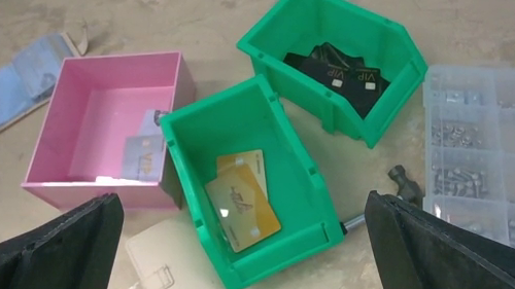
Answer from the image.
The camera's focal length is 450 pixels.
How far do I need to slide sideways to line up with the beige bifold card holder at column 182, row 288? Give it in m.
Left 0.059 meters
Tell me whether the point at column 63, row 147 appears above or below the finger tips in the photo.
Above
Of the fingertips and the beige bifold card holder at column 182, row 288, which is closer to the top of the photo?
The fingertips
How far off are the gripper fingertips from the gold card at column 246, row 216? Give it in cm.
Around 33.9 centimeters
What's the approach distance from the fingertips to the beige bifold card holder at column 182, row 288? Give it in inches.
Around 4.4 inches
